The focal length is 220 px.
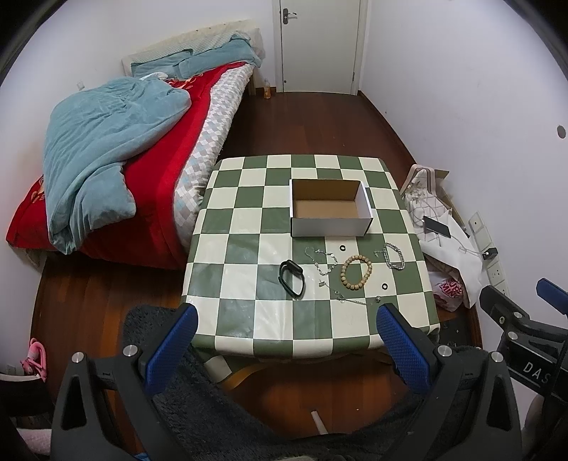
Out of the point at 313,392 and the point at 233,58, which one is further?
the point at 233,58

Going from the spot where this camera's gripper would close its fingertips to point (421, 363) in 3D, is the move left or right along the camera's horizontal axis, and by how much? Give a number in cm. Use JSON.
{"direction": "right", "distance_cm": 5.2}

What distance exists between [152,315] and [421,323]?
590 mm

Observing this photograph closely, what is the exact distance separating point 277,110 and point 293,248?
70.91 inches

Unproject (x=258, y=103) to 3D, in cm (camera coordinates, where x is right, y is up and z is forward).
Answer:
(-28.1, 141.4, 190.4)

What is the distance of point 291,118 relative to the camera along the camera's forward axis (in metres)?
1.687

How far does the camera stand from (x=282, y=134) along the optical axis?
1533mm

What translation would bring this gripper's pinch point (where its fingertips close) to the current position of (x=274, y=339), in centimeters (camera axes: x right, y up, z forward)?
(-2.2, -15.4, 25.7)

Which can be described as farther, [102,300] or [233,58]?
[233,58]

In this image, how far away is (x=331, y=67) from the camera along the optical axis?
1.785 m

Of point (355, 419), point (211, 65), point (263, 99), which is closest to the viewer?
point (355, 419)

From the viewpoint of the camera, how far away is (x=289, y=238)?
1.670 feet

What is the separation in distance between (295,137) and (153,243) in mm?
1284

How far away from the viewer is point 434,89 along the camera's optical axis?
2.759ft

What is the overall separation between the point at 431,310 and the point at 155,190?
789 millimetres

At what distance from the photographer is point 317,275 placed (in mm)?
459

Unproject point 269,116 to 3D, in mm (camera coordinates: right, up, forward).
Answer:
(-146, 1116, 1721)

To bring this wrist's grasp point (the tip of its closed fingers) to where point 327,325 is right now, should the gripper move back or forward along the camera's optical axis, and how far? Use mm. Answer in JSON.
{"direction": "forward", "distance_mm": 270}

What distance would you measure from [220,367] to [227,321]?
0.134 m

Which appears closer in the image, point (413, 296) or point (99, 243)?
point (413, 296)

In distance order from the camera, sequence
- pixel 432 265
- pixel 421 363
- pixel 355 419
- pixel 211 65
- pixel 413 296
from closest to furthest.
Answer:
pixel 421 363 < pixel 413 296 < pixel 355 419 < pixel 432 265 < pixel 211 65

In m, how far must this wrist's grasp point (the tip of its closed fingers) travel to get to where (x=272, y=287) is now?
0.322

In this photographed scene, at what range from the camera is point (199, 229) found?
0.526 metres

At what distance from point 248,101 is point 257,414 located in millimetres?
2521

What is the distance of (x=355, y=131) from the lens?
1.588 meters

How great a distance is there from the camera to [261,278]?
0.456 m

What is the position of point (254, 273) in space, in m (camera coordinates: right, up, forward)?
(-0.067, -0.070, 0.463)
